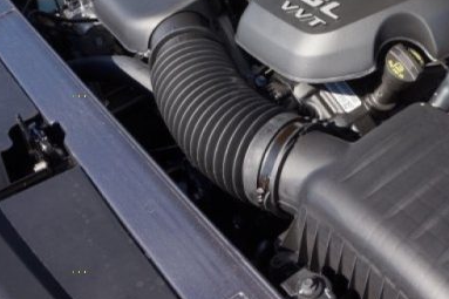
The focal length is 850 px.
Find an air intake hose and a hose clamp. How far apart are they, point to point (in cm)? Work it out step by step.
Air intake hose: at (225, 115), depth ≈ 87.3 cm
Hose clamp: at (270, 157), depth ≈ 83.8 cm
Gap in the image plane ≈ 6.1 cm
Depth gap = 87.3 − 83.8 = 3.5 cm
Distance = √(gap in the image plane² + depth gap²) = √(6.1² + 3.5²) = 7.0 cm
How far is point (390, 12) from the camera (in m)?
0.86
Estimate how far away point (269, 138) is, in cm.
84.9
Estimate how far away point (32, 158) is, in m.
0.90
